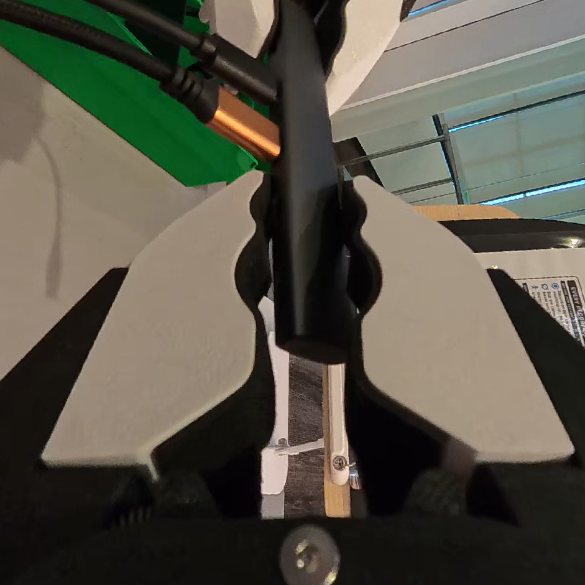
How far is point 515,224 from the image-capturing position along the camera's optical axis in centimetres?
54.0

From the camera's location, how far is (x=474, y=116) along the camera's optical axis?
4.282m

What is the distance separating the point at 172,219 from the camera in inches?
20.32

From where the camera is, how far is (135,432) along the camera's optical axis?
0.071 m

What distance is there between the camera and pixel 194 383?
7.7cm

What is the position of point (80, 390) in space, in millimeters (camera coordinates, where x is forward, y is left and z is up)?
(77, 30, -13)

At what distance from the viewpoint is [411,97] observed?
11.754 feet

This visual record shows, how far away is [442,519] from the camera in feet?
0.188

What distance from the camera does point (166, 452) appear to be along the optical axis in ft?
0.228

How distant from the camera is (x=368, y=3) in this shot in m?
0.162
